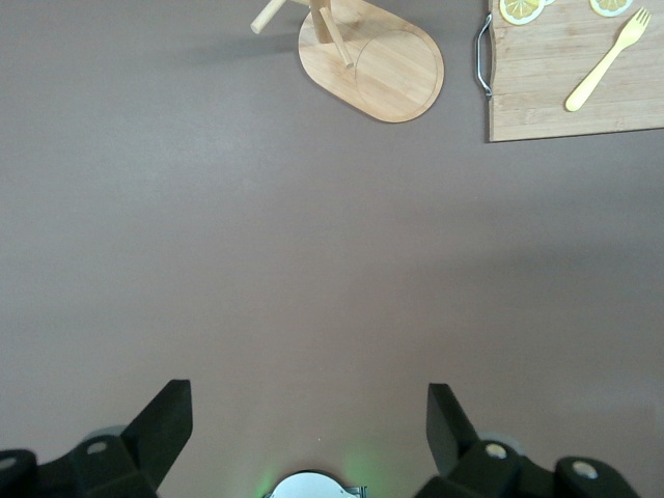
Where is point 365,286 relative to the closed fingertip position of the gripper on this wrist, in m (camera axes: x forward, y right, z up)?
(0.493, 0.060, 0.008)

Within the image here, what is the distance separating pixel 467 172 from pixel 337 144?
0.20 meters

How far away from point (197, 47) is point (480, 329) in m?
0.62

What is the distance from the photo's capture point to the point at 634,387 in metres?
0.69

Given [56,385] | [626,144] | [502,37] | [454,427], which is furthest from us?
[56,385]

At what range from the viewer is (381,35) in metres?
0.57

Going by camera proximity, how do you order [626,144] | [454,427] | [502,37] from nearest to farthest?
[454,427]
[502,37]
[626,144]

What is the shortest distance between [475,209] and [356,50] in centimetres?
29.8

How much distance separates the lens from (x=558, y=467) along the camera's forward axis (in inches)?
3.83

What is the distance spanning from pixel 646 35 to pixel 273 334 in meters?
0.71

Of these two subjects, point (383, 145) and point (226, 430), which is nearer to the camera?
point (383, 145)

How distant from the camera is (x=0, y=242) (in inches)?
25.53

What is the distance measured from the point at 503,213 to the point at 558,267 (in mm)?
130

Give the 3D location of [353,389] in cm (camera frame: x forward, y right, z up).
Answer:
(69.5, 3.1, -23.5)

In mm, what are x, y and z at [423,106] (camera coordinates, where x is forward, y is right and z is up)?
(592, 131, 217)

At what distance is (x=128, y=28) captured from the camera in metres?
0.58

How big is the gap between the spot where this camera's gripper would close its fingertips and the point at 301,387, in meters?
0.56

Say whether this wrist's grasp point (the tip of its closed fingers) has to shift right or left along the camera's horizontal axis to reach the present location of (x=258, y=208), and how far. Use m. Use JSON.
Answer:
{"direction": "left", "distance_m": 0.110}

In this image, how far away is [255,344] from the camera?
680 millimetres

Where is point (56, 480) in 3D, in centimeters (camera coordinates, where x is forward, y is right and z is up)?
(10.0, -7.0, -5.7)

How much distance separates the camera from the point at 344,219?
635mm

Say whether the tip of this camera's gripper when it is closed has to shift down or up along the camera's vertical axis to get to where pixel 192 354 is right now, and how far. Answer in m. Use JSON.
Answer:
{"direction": "down", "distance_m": 0.110}

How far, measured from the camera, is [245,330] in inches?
26.58

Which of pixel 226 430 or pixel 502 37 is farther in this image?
pixel 226 430

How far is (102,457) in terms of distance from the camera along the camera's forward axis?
3.99 inches

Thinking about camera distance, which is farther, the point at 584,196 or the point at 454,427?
the point at 584,196

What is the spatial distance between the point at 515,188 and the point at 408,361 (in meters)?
0.33
